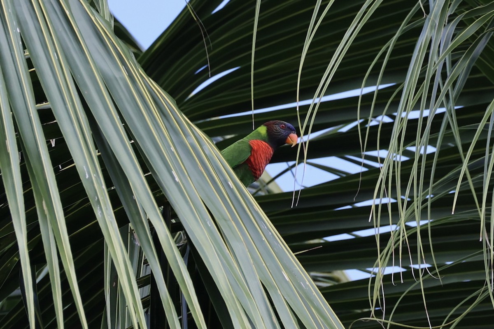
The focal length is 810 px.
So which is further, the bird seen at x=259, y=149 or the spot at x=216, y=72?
the bird seen at x=259, y=149
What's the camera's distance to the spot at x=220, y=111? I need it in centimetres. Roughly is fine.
~78 centimetres
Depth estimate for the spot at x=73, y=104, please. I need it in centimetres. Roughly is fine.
~50 centimetres
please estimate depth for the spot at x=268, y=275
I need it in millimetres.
~499 millimetres
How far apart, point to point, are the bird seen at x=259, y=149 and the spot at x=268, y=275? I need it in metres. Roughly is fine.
~0.59 metres
